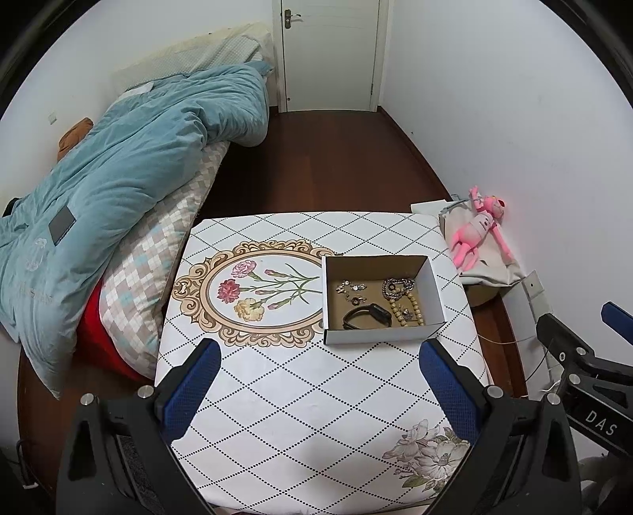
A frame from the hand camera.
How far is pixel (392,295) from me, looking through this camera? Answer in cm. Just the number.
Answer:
40.2
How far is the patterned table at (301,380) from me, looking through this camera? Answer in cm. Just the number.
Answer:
33.2
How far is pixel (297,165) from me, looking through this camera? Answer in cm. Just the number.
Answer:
137.2
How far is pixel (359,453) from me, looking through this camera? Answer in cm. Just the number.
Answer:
26.9
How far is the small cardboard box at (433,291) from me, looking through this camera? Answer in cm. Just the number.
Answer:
34.9
